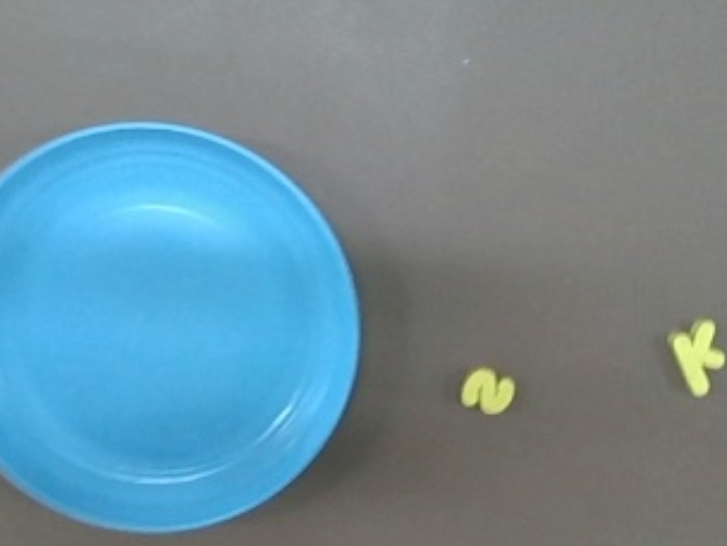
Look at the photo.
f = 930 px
### So how far away from us is the spot at (x=675, y=166) in this picture? Reply in plain English.
Along the camera's viewing axis, the spot at (x=675, y=166) is 46.2 centimetres out.

### Please report the distance between the lens and the spot at (x=237, y=32). Reply in plain English.
The range from the camera to the spot at (x=237, y=32) is 43.3 centimetres.

### Where along the depth axis is the spot at (x=335, y=46), counting from the camera? Reply in plain English.
From the viewpoint of this photo, the spot at (x=335, y=46) is 43.8 centimetres away.

### Quick one: depth of the spot at (x=493, y=202)? Reply in plain English.
From the lens, the spot at (x=493, y=202) is about 45.6 centimetres away.

### What's the depth of the spot at (x=508, y=94) in this frame? Reply in plain English.
Looking through the camera, the spot at (x=508, y=94) is about 44.9 centimetres away.

### What depth does the camera see the spot at (x=591, y=434) at? Reply in plain English.
The camera sees the spot at (x=591, y=434) at a depth of 48.1 centimetres.

### Quick check: how far is the spot at (x=591, y=434) from the spot at (x=675, y=166)? Reply in plain English.
As the crow flies, the spot at (x=591, y=434) to the spot at (x=675, y=166) is 13.8 centimetres.

### What's the distance to the spot at (x=192, y=360) from the camera position? Reply in plain English.
The spot at (x=192, y=360) is at a depth of 45.0 centimetres.

